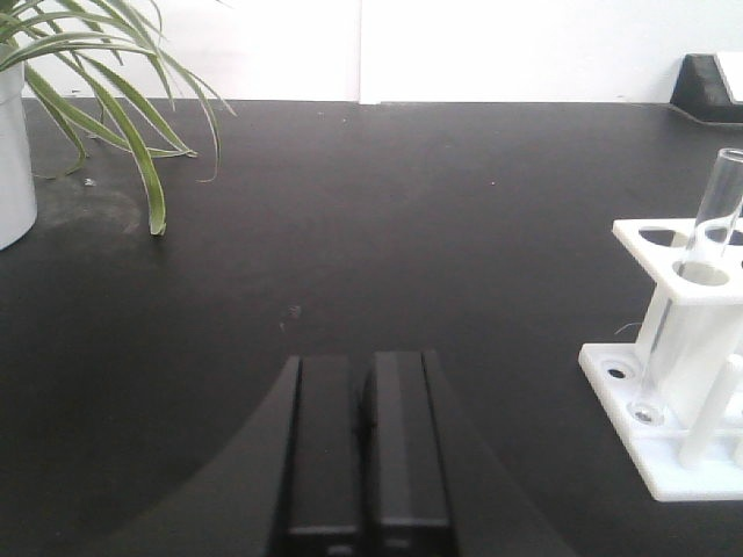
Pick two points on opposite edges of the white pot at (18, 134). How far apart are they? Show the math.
Physical size ≈ 13.2 cm
Opposite edges: (18, 65), (18, 238)
Apparent size = 238 - 65 = 173 px
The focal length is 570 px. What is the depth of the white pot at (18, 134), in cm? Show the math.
Distance from the camera = focal length * physical size / apparent size = 570 * 13.2 / 173 = 43.5 cm
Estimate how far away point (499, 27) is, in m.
0.77
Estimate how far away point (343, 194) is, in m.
0.55
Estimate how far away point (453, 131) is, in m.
0.70
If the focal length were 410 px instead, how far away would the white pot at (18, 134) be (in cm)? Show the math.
Distance from the camera = focal length * physical size / apparent size = 410 * 13.2 / 173 = 31.3 cm
